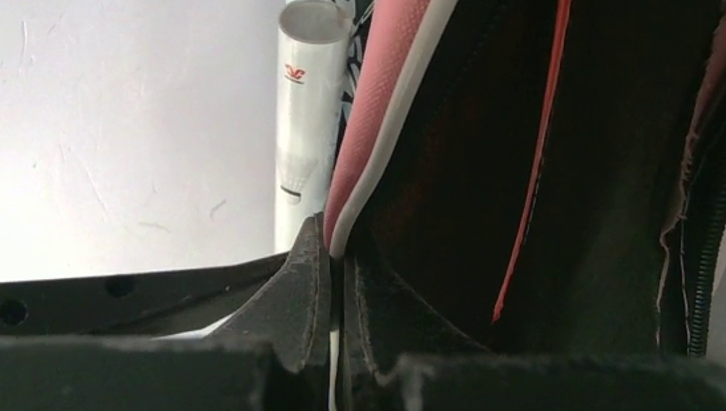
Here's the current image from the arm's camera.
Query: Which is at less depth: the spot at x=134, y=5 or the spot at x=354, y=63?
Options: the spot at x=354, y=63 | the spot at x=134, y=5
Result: the spot at x=354, y=63
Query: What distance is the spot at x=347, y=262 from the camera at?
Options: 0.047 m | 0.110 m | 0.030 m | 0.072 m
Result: 0.110 m
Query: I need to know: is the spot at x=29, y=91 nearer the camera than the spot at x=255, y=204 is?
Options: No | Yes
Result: Yes
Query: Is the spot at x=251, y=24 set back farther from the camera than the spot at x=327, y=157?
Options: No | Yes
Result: Yes
